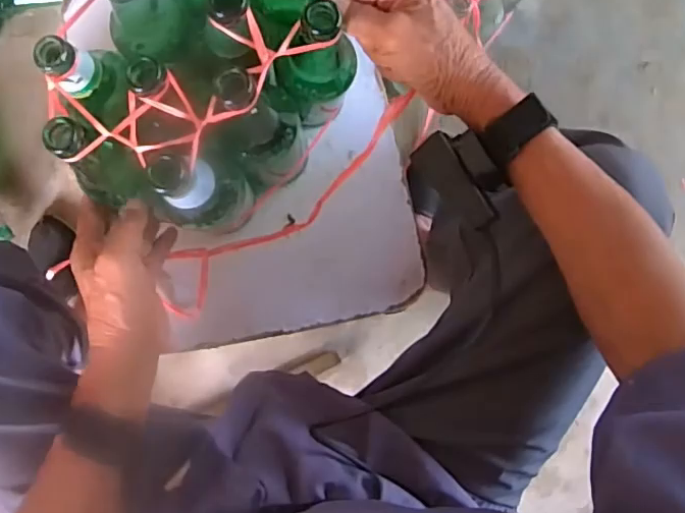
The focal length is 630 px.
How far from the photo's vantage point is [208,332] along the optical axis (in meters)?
0.637

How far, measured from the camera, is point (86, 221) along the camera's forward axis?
0.484 metres

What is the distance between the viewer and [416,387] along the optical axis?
0.482 meters

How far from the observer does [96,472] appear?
39.7 cm

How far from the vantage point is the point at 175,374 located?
87.3 centimetres

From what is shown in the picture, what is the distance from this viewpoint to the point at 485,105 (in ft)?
1.287

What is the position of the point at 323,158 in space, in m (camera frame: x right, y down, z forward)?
(-0.020, -0.102, 0.651)

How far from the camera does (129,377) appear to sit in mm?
428

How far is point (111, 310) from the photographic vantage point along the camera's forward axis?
42.9cm

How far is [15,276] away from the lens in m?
0.602
